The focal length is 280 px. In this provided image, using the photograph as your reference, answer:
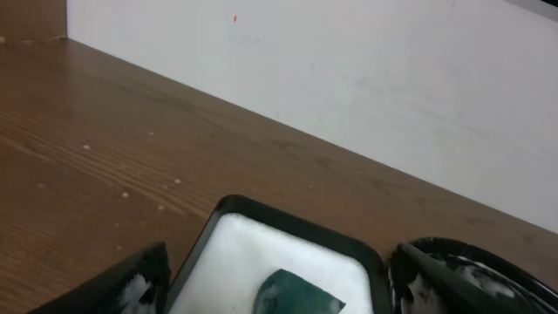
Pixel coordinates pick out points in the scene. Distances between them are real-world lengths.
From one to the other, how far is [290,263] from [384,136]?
1.283 feet

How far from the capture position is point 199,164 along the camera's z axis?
401 mm

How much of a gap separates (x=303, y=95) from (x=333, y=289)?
0.389 metres

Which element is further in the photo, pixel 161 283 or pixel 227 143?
pixel 227 143

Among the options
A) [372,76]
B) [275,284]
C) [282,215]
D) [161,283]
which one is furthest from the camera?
[372,76]

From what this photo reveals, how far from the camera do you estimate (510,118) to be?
0.540 metres

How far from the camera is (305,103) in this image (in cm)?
58.5

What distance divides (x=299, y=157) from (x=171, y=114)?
236 millimetres

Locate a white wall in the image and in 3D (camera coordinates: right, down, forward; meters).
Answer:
(349, 70), at (0.130, -0.167, 0.541)

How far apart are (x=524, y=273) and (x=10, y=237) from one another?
62.1 cm

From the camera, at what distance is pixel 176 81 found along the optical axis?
611 millimetres

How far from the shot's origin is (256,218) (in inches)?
12.83

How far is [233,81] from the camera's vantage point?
58.9 centimetres

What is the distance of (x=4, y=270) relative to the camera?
0.213 meters

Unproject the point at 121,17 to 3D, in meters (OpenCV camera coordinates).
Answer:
(-0.322, -0.283, 0.566)

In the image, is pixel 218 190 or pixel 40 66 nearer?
pixel 218 190

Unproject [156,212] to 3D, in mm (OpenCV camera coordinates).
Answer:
(-136, 60, 307)

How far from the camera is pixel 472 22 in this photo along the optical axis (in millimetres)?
473
